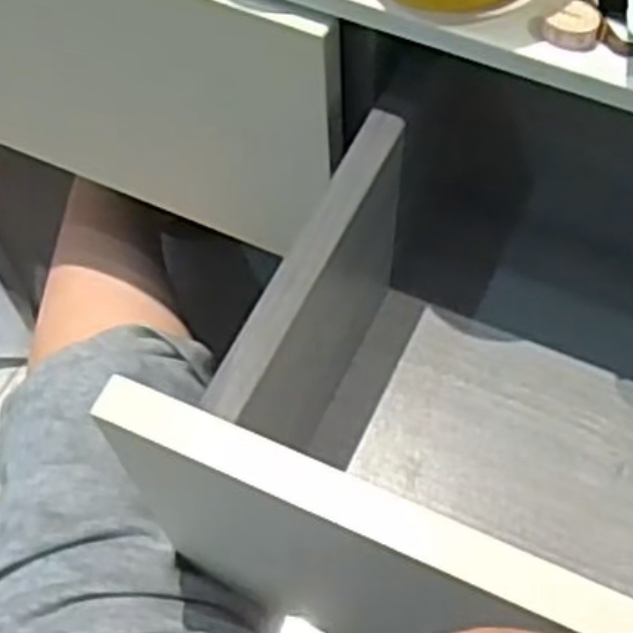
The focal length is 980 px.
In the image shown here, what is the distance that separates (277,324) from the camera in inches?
16.77

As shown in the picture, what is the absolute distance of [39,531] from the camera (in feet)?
1.704

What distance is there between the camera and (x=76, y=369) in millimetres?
632

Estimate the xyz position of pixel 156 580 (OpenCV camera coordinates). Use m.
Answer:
(-0.081, 0.133, 0.506)

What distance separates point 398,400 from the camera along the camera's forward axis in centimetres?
55.5

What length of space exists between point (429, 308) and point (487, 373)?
0.173 ft

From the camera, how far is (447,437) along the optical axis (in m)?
0.544

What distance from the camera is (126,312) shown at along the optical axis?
0.704 metres

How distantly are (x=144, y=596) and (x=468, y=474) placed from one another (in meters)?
0.180

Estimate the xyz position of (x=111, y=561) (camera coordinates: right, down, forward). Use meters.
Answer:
(-0.103, 0.123, 0.505)

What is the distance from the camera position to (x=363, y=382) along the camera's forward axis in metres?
0.563

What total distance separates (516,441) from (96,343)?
0.282 m

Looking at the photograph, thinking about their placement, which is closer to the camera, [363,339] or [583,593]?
[583,593]

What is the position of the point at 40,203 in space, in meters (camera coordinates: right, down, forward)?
(-0.278, -0.115, 0.999)

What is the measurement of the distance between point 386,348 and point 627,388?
0.139m

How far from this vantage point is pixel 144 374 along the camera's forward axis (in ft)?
2.106

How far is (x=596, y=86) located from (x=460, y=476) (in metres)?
0.226

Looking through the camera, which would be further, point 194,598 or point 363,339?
point 363,339

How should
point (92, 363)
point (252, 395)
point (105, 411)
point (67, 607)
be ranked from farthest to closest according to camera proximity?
point (92, 363) → point (67, 607) → point (252, 395) → point (105, 411)

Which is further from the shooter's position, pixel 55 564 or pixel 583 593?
pixel 55 564

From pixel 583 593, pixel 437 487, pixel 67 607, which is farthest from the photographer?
pixel 437 487

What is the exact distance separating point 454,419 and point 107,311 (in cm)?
27.8

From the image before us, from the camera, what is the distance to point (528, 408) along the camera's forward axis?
1.805ft
